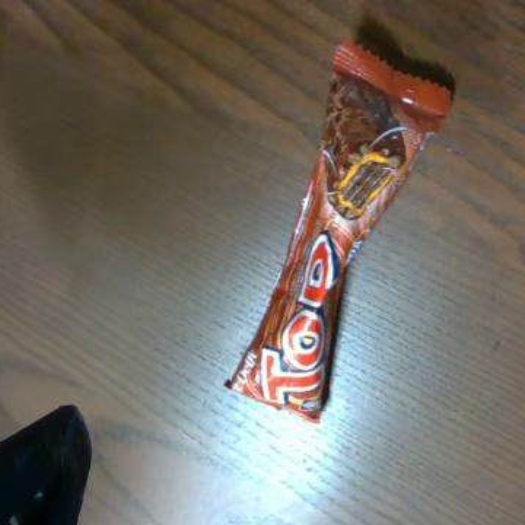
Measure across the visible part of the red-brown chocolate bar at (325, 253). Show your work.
Physical size ≈ 16.3 cm
Edges: (268, 403), (396, 69)
Size in pixels = sqrt((396 - 268)^2 + (403 - 69)^2) = 358 px
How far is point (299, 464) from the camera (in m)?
0.269
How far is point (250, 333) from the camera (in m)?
0.254
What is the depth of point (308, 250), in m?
0.214
